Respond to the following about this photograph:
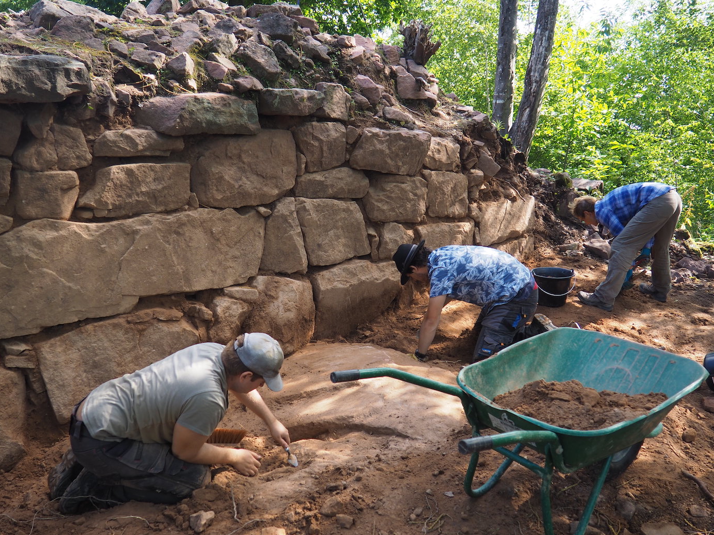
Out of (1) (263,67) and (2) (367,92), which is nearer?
(1) (263,67)

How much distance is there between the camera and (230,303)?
3.87 meters

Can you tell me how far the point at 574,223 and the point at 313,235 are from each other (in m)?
5.07

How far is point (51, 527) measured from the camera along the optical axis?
260 cm

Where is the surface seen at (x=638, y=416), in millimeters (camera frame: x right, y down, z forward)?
(1202, 639, 2201)

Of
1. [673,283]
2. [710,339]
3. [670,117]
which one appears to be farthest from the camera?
[670,117]

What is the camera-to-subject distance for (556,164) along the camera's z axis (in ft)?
34.1

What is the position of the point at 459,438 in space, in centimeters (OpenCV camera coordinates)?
(59, 100, 297)

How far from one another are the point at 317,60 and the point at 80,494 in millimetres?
3914

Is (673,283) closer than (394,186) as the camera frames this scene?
No

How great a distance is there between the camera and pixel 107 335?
334 cm

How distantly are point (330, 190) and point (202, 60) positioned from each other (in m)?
1.44

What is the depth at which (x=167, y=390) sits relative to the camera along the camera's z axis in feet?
8.27

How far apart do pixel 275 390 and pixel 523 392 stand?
1278 mm

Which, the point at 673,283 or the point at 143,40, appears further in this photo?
the point at 673,283

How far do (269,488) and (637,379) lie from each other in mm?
2090

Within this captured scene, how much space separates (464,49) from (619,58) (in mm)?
5203

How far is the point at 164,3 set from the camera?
15.4ft

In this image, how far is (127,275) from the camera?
3354 mm

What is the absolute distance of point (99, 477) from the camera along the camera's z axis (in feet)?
8.68

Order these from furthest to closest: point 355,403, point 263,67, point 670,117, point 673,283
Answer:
point 670,117 → point 673,283 → point 263,67 → point 355,403

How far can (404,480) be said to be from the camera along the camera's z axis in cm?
262

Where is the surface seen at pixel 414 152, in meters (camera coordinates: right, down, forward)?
(0.55, -1.11, 4.92)
